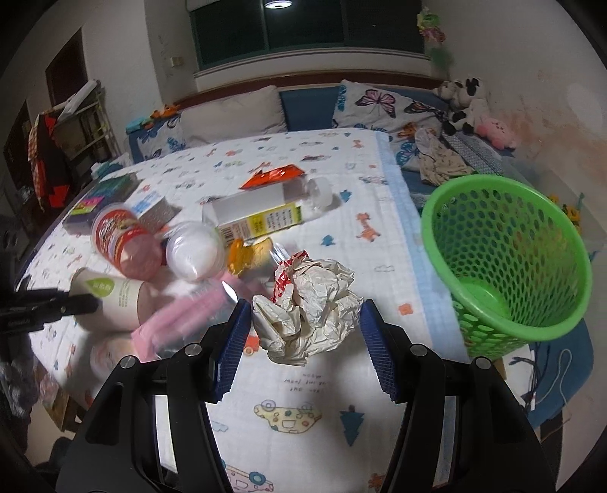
Q1. From where this photo was taken, how far away is the spot at [227, 397] (meters)? No need to be exact.
A1. 0.15

Q2. Work out how far the spot at [448, 352] is from the spot at [224, 113]. In meters, please. No need to be exact.
A2. 1.31

Q3. Estimate how far from the lens the spot at [375, 412] is. In meters, please. No need to be exact.
A3. 0.13

